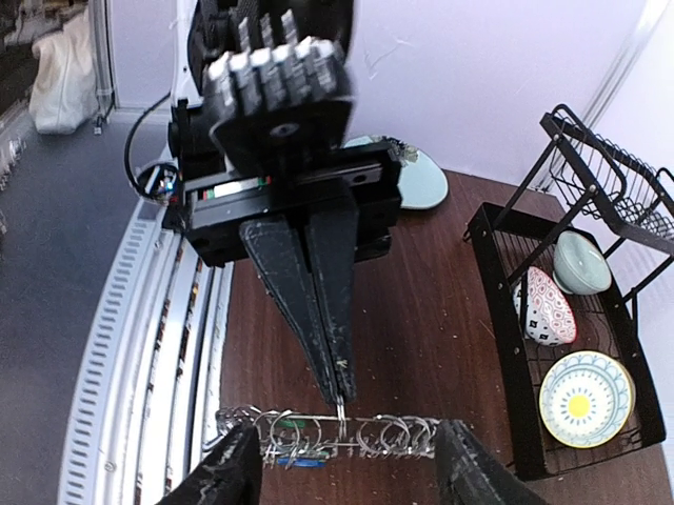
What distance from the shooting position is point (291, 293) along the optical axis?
13.2 centimetres

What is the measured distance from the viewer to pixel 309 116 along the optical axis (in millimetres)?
81

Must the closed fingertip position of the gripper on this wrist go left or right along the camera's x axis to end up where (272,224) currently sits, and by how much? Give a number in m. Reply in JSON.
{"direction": "left", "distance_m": 0.028}

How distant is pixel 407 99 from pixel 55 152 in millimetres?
662

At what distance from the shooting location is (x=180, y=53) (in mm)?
335

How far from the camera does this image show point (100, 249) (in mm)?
390

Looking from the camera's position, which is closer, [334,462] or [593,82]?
[334,462]

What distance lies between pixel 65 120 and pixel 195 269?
40.0cm

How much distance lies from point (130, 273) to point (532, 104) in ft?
2.586

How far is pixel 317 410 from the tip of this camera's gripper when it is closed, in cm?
27.8

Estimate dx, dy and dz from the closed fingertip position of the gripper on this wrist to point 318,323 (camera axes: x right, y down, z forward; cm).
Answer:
(-1.0, -2.7, 4.0)

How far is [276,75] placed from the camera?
6.9 cm

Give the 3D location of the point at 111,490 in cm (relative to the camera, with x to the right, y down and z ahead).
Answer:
(-21.7, 22.7, 23.3)

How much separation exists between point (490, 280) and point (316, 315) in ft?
1.330

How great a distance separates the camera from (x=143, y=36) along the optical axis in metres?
0.485

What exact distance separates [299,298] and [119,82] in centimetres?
67.1

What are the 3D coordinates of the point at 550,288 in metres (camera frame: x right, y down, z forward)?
(0.303, 0.058, 0.458)

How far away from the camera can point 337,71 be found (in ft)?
0.235

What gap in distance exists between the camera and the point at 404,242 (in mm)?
528

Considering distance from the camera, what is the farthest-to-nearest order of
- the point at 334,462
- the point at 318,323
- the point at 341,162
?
the point at 334,462 > the point at 341,162 > the point at 318,323

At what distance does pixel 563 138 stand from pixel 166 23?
2.059 ft

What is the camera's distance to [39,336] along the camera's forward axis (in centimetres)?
29.8

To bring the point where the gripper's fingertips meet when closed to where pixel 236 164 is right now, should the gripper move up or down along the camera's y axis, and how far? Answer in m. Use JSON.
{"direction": "up", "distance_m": 0.081}

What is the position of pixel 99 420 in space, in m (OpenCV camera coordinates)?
(-0.241, 0.171, 0.271)

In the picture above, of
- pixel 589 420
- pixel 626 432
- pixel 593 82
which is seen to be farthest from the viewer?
pixel 593 82

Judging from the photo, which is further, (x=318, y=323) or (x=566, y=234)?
(x=566, y=234)

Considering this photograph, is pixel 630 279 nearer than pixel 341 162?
No
